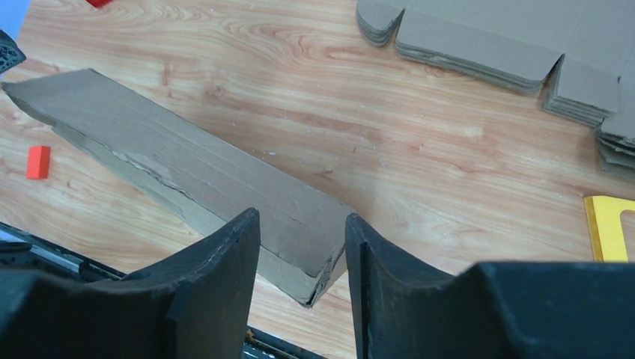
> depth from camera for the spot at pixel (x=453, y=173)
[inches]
14.2
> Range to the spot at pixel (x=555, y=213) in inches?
13.1
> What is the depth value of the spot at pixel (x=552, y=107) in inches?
13.2
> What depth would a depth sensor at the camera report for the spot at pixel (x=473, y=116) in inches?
14.4
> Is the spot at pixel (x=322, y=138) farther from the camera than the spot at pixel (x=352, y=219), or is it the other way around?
spot at pixel (x=322, y=138)
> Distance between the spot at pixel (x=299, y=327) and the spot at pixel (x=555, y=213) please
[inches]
12.1
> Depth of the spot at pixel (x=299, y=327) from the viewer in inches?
14.7
